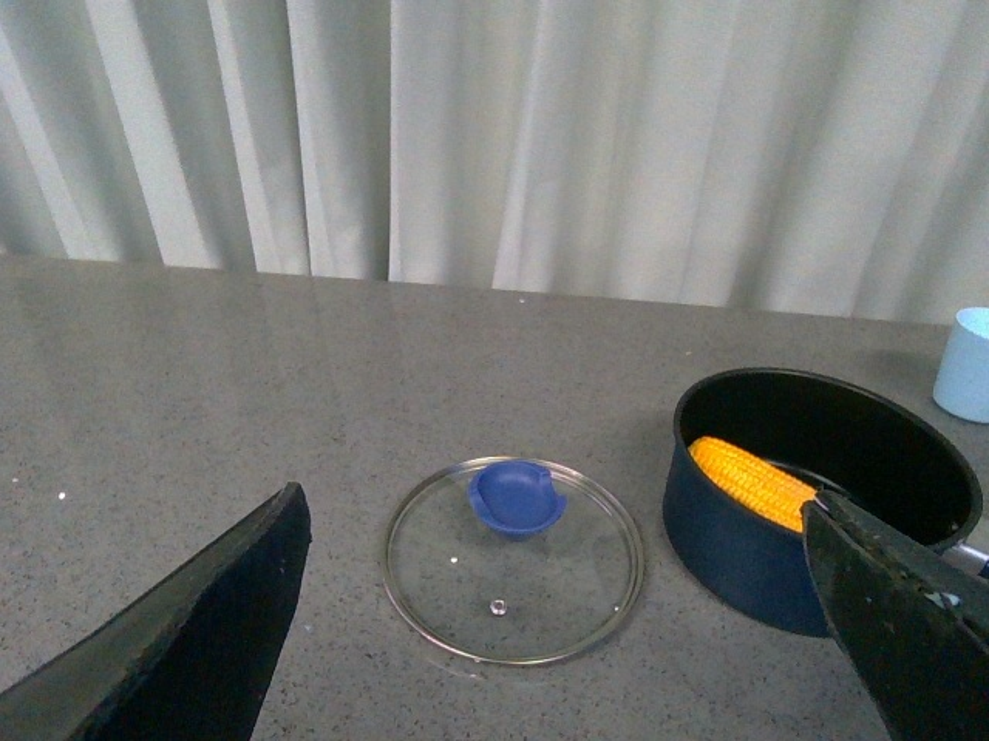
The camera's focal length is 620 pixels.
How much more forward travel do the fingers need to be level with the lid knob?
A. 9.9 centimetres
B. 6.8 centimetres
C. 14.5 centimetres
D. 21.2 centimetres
D.
